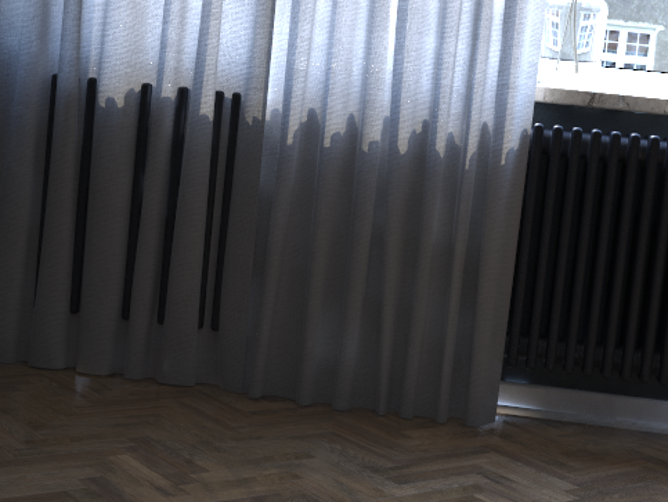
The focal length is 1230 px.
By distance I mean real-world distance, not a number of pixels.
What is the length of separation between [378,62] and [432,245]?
453 millimetres

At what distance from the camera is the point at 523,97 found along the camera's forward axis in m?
2.89

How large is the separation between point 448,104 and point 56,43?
100 centimetres

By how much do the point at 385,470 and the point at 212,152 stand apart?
3.09 ft

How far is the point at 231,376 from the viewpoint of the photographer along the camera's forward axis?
10.1ft

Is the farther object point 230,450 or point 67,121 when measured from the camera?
point 67,121

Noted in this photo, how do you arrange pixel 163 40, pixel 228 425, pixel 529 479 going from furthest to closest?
pixel 163 40, pixel 228 425, pixel 529 479

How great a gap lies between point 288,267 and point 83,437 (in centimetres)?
69

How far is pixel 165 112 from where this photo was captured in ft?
9.92

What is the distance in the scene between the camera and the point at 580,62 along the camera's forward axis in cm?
301

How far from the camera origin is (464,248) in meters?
2.92

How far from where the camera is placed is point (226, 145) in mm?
3047

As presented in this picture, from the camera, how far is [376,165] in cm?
293

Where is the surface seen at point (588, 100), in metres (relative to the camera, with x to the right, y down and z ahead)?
(0.63, -0.37, 2.99)

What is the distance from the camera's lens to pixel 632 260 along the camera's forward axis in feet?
9.84

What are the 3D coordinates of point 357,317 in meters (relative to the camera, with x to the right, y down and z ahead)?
(0.06, 0.16, 2.97)

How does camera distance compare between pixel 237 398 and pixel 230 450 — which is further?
pixel 237 398

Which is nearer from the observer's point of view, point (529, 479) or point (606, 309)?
point (529, 479)

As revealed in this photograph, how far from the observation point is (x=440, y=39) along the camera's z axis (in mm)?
2874

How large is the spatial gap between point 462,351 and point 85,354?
3.10ft

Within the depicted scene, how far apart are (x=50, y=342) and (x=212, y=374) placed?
413mm

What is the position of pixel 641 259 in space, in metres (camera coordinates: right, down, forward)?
(0.74, 0.02, 2.92)

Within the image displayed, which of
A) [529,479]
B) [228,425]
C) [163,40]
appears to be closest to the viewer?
[529,479]
